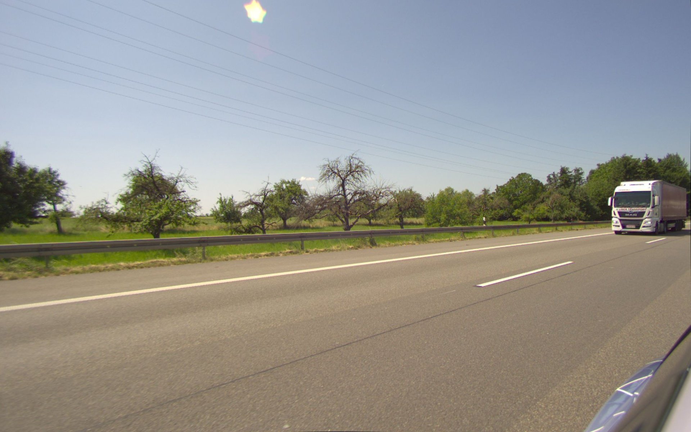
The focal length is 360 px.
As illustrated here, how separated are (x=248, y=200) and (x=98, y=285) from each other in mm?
24428

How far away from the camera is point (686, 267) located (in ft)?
31.7

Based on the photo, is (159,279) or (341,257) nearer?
(159,279)

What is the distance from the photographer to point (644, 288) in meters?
7.02

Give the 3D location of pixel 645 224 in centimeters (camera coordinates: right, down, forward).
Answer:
(2187, 89, 2566)

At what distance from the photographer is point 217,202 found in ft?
173

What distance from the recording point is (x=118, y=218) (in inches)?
1034

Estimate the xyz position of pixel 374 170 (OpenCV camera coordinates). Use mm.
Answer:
(3579, -4263, 38383)

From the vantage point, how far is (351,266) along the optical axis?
32.6 feet

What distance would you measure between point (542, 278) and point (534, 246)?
28.5 ft

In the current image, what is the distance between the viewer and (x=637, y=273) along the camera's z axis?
8.83m

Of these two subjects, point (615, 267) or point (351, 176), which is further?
point (351, 176)

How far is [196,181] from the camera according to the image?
87.9 feet

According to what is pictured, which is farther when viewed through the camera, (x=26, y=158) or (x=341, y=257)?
(x=26, y=158)

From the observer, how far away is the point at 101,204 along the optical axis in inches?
993

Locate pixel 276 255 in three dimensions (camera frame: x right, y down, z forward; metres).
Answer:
(-2.26, 1.49, 12.57)

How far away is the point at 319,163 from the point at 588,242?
1002 inches

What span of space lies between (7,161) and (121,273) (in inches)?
766

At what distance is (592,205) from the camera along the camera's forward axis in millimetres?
79696

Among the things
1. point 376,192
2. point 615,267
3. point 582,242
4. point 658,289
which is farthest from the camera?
point 376,192

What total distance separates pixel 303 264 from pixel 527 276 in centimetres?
587

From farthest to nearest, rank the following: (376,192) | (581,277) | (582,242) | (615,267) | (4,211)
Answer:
(376,192), (4,211), (582,242), (615,267), (581,277)

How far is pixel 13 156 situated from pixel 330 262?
2400 centimetres
